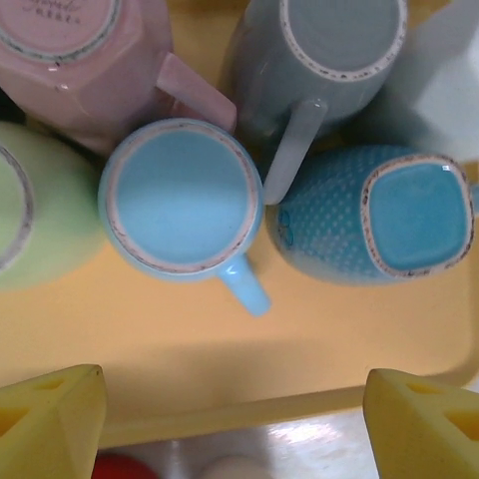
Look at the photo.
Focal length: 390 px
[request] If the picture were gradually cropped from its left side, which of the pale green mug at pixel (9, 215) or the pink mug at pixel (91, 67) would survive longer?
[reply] The pink mug.
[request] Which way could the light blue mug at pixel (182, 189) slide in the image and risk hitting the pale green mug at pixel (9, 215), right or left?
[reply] Left.
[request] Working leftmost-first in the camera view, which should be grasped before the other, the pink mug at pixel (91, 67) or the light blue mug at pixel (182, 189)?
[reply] The pink mug.
